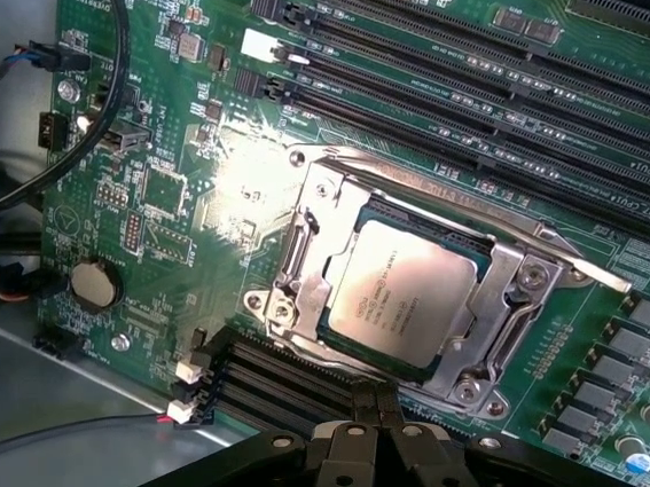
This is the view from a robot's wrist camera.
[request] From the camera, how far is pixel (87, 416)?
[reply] Looks like 6.9 inches.
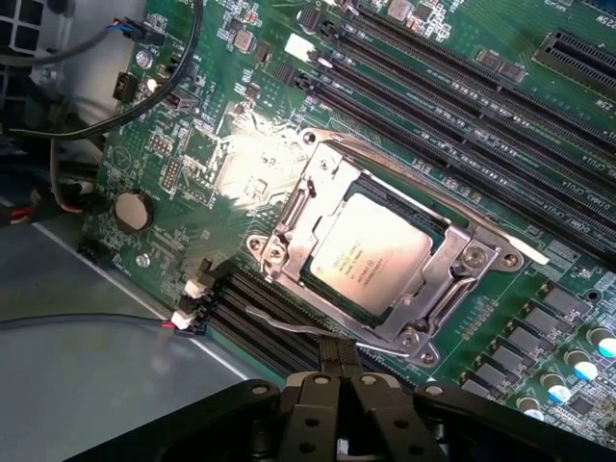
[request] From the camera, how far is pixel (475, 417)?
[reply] Looks like 3.5 inches.
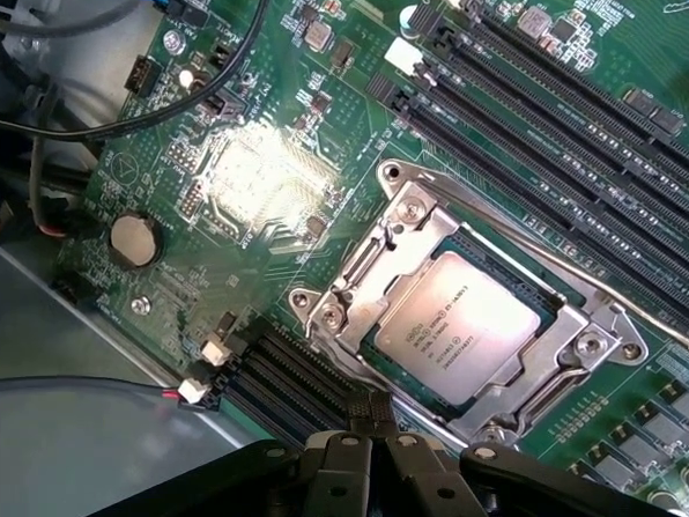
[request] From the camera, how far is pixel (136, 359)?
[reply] Looks like 7.2 inches.
